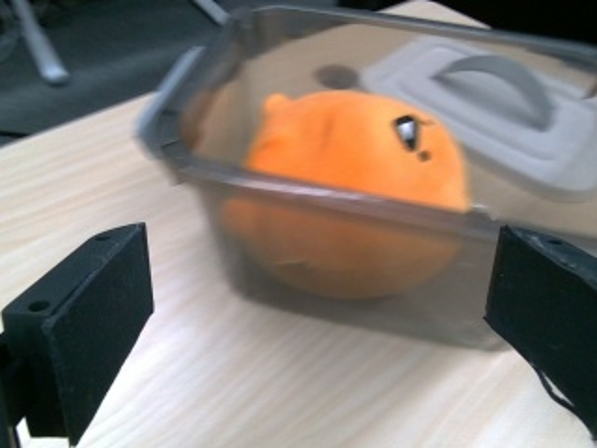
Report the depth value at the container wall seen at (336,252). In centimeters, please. Around 19.8 cm.
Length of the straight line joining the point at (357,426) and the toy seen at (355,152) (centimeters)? Around 14.8 cm.
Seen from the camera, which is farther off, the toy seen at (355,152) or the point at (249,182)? The toy seen at (355,152).
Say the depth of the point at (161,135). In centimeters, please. Around 17.5 cm.
